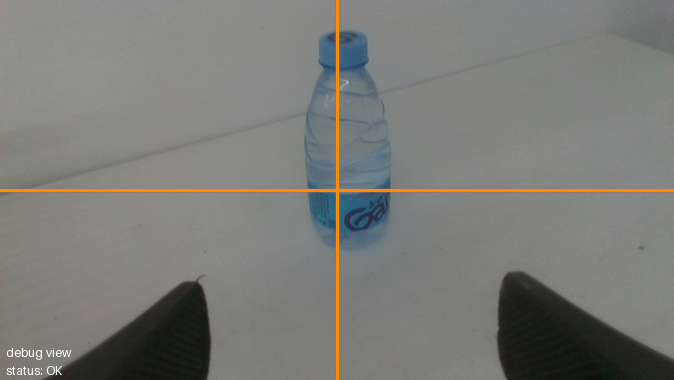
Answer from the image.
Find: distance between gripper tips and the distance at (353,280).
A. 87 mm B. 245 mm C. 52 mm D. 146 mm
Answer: B
